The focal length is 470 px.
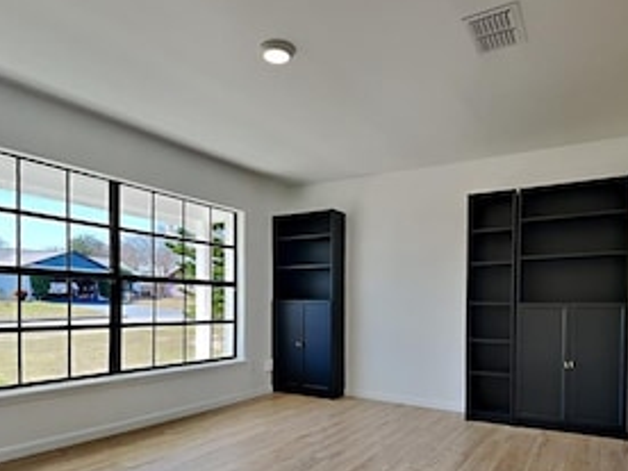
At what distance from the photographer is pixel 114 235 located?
3.98m

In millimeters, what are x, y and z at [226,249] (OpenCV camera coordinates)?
(-903, 195, 5107)

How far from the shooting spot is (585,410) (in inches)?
136

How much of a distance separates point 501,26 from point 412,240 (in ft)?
8.74

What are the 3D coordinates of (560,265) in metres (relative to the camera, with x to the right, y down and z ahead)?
(2.18, 0.28, 3.94)

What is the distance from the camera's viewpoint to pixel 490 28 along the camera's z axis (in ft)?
8.18

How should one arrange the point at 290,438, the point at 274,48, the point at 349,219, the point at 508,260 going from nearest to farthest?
1. the point at 274,48
2. the point at 290,438
3. the point at 508,260
4. the point at 349,219

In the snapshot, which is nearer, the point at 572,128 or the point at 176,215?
the point at 572,128

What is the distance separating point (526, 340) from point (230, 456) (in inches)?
102

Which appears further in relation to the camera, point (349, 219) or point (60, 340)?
point (349, 219)

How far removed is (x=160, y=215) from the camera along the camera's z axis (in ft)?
14.5

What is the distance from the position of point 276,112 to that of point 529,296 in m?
2.65

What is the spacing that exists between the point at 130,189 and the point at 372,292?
2581 millimetres

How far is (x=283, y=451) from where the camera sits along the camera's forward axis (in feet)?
10.4

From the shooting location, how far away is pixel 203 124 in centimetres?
387

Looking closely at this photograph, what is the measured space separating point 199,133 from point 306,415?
265cm

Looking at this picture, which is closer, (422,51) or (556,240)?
(422,51)

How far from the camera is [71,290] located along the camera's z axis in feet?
12.0

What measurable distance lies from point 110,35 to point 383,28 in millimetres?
1442

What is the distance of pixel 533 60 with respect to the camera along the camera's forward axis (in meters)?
2.78

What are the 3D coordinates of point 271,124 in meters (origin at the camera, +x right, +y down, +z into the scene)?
(-0.30, -0.83, 3.83)

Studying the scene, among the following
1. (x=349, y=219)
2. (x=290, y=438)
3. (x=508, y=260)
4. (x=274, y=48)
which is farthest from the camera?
(x=349, y=219)

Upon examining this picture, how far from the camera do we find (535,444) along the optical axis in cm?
322
